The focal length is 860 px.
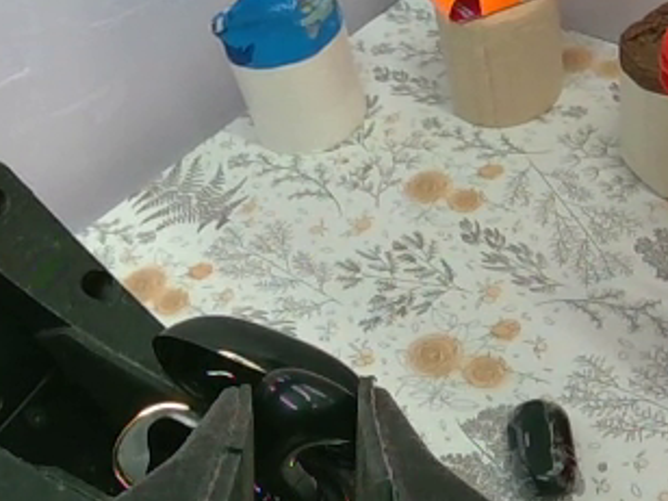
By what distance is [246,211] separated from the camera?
787mm

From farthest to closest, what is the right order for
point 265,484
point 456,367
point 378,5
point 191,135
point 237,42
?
point 378,5, point 191,135, point 237,42, point 456,367, point 265,484

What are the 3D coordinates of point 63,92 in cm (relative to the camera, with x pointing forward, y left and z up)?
(81.4, 25.7, 15.0)

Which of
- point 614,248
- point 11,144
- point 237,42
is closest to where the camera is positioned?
point 614,248

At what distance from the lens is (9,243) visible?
19.9 cm

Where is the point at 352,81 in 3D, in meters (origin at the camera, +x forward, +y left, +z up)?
(0.805, -0.017, 0.156)

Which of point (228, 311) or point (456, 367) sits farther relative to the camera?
point (228, 311)

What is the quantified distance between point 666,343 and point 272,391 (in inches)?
19.37

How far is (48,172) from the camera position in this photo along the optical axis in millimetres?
837

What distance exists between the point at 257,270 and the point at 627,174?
0.315m

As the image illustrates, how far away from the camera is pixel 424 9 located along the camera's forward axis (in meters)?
0.947

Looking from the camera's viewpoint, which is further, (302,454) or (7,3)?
(7,3)

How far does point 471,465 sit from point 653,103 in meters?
0.290

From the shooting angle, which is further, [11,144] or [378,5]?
[378,5]

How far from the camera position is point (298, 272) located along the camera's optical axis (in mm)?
715

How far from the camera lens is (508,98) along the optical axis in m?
0.760

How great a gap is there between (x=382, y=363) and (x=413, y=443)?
51.9cm

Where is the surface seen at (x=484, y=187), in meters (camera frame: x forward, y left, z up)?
(0.728, -0.127, 0.052)

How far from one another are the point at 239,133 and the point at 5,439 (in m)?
0.689

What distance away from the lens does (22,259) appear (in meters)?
0.199

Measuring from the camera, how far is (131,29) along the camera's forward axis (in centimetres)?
83.3

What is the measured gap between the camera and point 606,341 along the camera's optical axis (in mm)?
592

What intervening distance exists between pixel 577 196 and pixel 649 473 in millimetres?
252
